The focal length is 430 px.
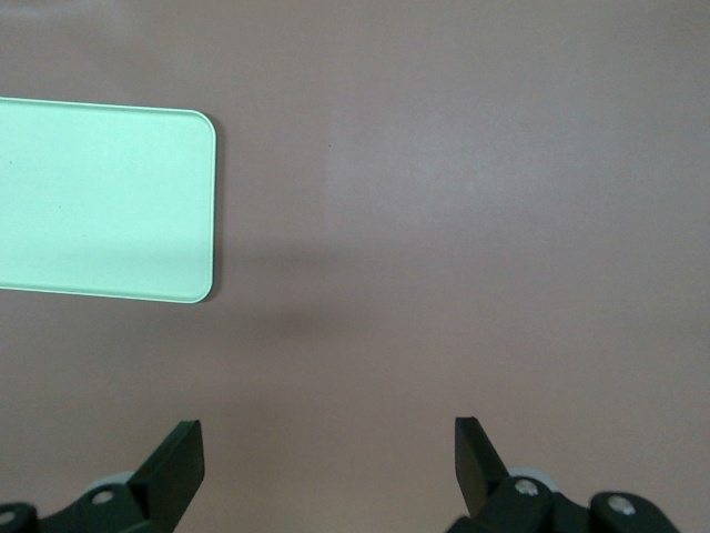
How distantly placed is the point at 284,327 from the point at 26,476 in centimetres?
49.0

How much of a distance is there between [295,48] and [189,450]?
1.814 ft

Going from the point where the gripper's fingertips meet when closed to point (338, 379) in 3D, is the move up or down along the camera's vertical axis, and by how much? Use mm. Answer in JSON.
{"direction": "down", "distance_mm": 103}

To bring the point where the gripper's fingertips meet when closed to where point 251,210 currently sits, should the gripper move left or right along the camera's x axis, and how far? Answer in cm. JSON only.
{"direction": "left", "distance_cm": 13.8}

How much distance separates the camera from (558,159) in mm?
572

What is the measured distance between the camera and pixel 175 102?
1.907ft

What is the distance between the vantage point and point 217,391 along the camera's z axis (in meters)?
0.64

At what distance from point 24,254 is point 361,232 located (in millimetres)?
487

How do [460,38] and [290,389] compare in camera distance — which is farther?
[290,389]

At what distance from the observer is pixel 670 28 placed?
54.2cm

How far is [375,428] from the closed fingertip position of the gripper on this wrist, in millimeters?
510

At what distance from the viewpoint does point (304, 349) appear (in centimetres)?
62.6

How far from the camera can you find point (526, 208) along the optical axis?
58.3 centimetres

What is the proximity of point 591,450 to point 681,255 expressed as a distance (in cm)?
30.6

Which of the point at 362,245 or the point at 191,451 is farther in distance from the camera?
the point at 362,245

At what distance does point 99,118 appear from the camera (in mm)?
584

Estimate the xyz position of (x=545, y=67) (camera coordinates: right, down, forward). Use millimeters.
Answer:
(245, -262, 556)

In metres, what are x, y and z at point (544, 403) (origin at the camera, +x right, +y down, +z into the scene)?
(0.272, 0.197, 0.623)

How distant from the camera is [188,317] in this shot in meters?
0.63

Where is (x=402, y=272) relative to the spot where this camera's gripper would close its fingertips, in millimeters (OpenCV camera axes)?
(73, -54, 440)

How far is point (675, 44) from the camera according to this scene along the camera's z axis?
1.788ft

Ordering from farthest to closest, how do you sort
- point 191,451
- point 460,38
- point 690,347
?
point 690,347
point 460,38
point 191,451

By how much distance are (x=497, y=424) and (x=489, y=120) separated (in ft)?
1.42

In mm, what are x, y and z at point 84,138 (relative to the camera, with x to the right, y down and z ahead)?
(-378, -180, 589)

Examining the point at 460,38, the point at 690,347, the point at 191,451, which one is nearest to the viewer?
the point at 191,451

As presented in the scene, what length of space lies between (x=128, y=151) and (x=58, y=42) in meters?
0.17

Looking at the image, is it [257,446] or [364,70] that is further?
[257,446]
